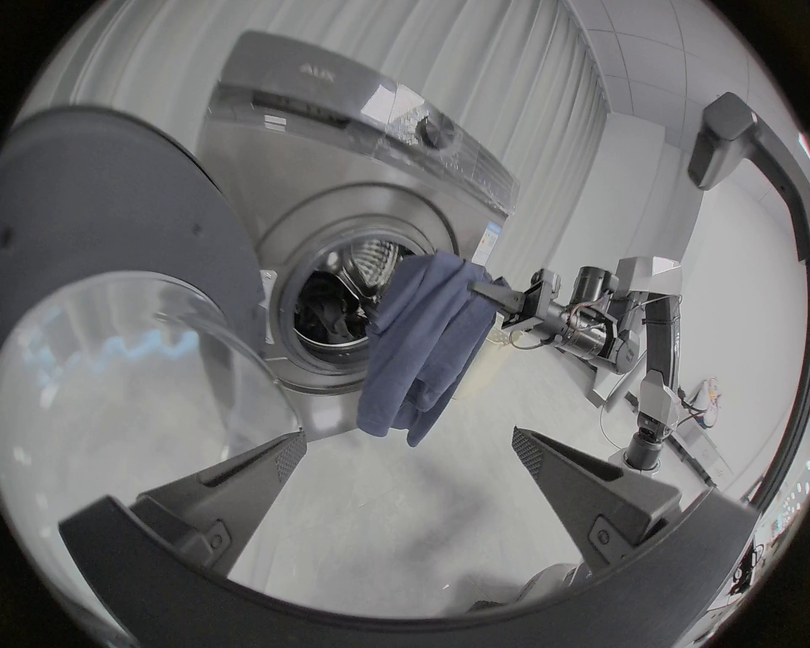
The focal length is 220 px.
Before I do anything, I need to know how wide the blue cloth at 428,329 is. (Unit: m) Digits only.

0.15

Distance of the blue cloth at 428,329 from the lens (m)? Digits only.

0.29

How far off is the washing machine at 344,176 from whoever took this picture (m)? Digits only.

0.25

